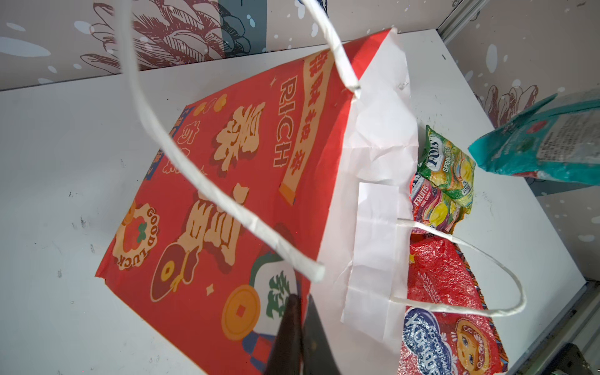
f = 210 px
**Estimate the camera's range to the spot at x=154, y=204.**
It's 17.8 cm away.

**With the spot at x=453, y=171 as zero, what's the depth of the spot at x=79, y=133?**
That's about -10.7 cm.

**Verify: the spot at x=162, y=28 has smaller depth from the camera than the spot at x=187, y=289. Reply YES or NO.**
NO

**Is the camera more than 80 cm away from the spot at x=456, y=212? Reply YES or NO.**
NO

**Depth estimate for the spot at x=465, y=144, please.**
51.4 cm.

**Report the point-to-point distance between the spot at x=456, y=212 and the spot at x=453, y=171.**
Just about 7.6 cm.

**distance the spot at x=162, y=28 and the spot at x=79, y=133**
Close to 19.8 cm.

